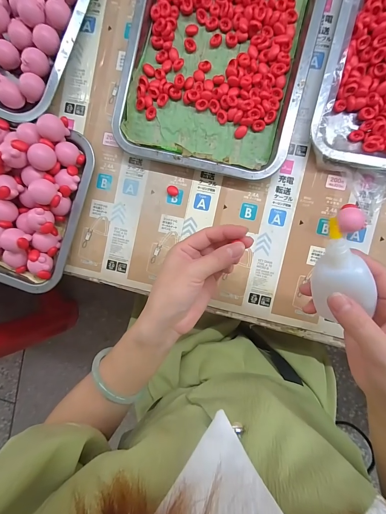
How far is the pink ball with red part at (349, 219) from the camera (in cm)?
30.0
